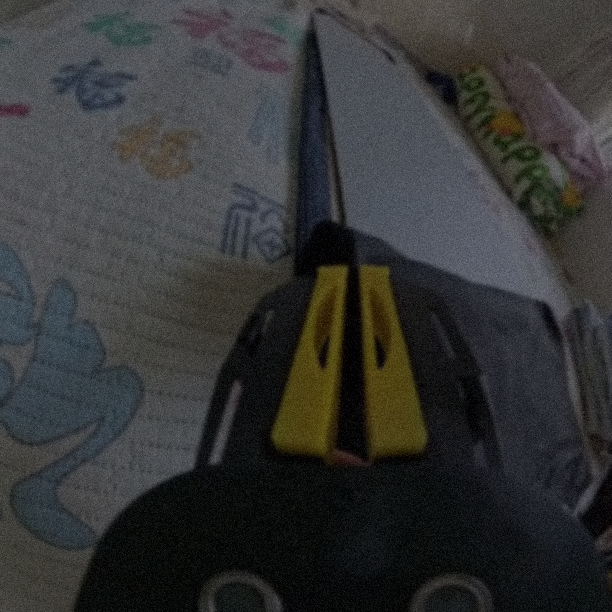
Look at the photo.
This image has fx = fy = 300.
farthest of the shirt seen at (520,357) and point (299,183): shirt seen at (520,357)
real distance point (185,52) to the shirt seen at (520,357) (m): 0.680
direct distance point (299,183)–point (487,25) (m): 2.540
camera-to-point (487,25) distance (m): 1.273
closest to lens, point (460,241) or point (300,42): point (460,241)
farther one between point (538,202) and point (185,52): point (538,202)
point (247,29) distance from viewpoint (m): 0.448
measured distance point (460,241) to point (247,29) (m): 0.616
